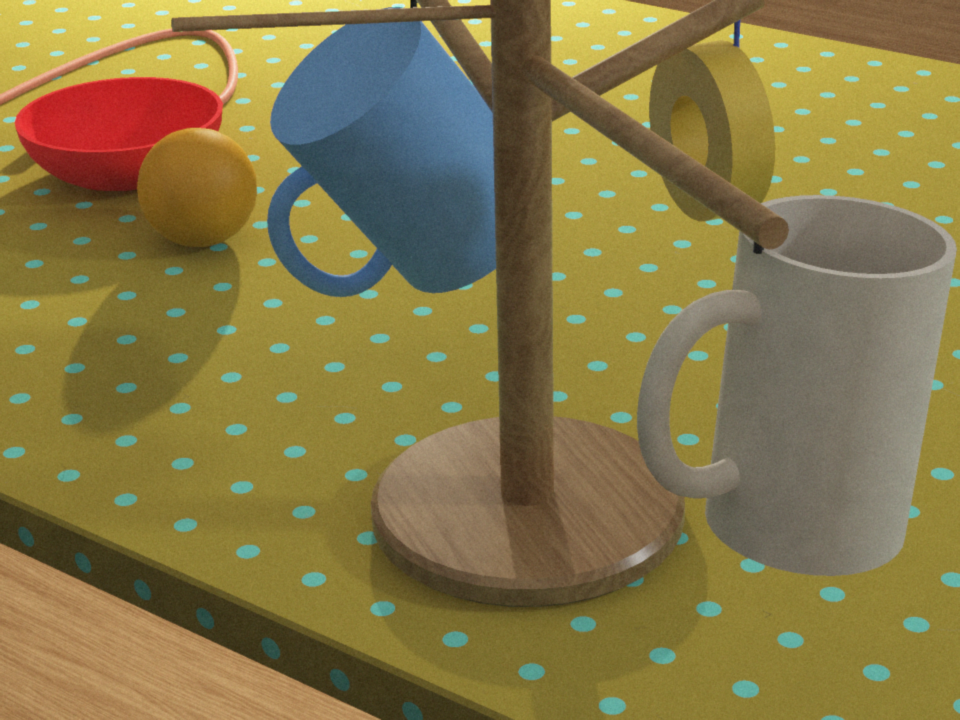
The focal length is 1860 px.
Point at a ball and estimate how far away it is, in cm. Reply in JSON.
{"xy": [197, 187], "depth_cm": 101.3}
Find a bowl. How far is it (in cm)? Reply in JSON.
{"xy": [111, 126], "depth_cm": 118.5}
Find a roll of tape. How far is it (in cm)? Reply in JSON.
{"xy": [718, 106], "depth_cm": 72.3}
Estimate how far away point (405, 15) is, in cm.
67.6
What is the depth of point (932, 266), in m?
0.554
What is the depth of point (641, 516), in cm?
77.9
